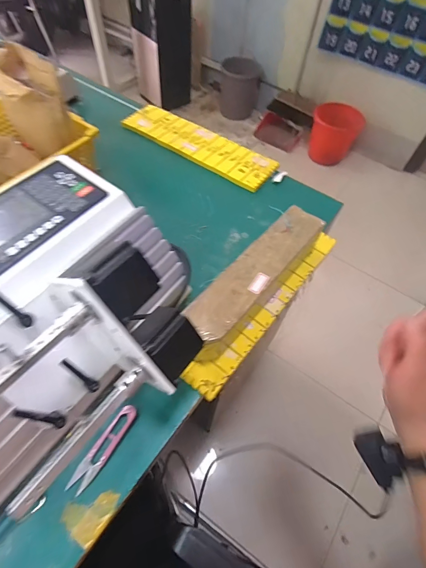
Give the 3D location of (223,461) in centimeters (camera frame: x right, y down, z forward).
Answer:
(3.3, 55.2, 100.4)

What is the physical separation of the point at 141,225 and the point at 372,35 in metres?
1.694

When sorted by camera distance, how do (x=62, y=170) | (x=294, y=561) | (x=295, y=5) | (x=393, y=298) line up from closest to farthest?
(x=62, y=170) < (x=294, y=561) < (x=393, y=298) < (x=295, y=5)

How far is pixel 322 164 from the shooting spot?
5.932ft

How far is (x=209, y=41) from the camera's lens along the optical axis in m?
1.924

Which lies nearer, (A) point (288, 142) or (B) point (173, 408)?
(B) point (173, 408)

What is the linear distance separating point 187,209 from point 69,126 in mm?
231

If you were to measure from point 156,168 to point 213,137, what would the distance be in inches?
6.04

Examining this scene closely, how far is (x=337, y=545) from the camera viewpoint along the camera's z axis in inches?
35.80

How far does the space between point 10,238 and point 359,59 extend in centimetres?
183.5

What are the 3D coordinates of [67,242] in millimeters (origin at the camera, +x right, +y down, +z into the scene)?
(-170, -48, 379)

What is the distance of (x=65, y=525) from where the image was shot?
33.8 centimetres

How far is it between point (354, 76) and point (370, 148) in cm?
38.2

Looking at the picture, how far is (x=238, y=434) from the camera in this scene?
1.080 metres

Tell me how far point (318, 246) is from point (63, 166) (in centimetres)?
40.3

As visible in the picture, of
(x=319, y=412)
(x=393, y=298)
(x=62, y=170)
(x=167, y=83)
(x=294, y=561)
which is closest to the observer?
(x=62, y=170)

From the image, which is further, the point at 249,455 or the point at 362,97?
the point at 362,97

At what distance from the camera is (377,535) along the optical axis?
907 mm

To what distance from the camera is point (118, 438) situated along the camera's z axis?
0.384m

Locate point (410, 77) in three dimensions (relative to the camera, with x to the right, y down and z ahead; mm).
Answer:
(910, -952, 1491)

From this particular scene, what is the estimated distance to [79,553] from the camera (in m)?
0.326

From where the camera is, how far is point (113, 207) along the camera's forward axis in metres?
0.411
